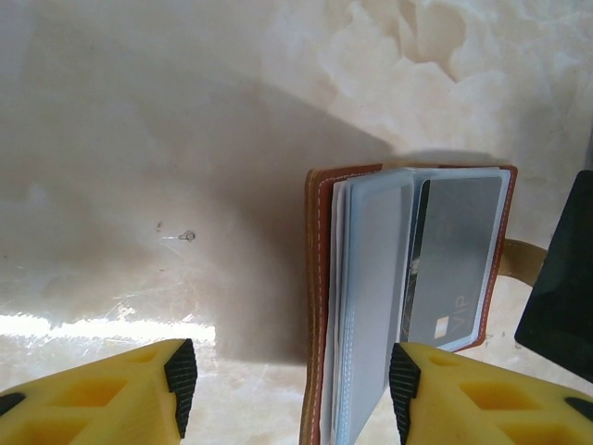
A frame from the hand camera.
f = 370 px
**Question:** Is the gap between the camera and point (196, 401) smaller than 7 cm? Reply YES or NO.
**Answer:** NO

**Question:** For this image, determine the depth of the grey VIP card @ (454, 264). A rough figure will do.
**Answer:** about 17 cm

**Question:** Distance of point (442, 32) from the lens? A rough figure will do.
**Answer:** about 15 cm

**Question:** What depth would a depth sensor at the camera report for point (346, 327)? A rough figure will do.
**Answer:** about 11 cm

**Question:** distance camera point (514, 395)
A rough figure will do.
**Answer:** about 7 cm

